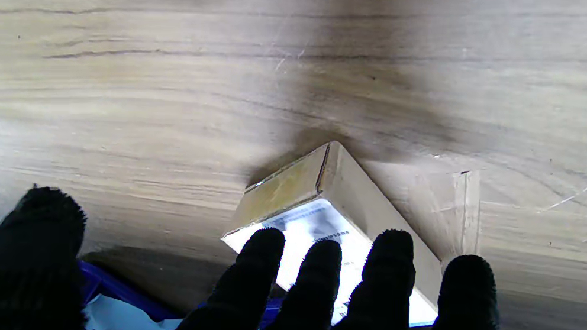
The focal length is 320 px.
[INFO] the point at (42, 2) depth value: 17cm
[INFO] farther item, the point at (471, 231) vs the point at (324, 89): the point at (471, 231)
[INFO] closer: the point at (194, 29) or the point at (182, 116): the point at (194, 29)
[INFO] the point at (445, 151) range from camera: 17cm
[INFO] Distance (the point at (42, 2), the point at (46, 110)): 8cm
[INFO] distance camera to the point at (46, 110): 22cm
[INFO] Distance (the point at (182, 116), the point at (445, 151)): 15cm
